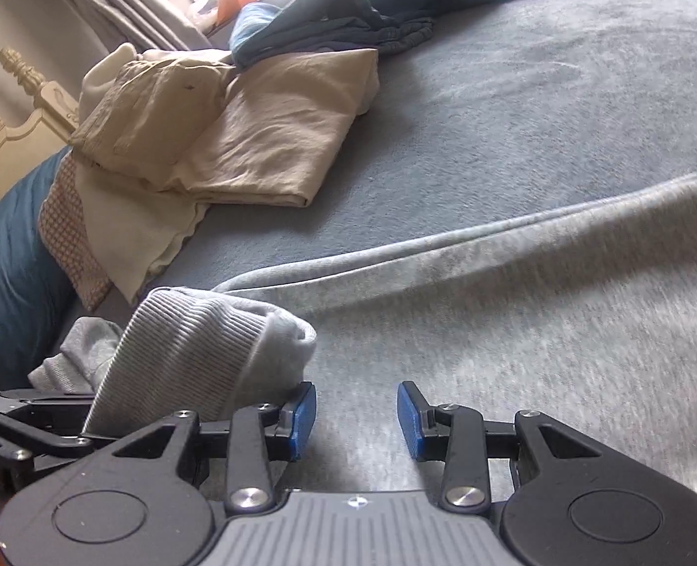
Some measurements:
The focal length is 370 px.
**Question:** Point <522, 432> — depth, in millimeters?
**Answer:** 77 mm, roughly.

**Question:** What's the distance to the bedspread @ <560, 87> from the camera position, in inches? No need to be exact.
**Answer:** About 9 in.

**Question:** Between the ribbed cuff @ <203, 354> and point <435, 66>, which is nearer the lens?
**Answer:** The ribbed cuff @ <203, 354> is closer to the camera.

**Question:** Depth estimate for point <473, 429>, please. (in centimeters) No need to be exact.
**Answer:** Close to 8 cm.

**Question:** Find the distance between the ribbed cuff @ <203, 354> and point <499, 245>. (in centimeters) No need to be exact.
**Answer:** Straight line: 14 cm.

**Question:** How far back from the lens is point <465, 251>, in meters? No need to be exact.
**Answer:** About 0.18 m.

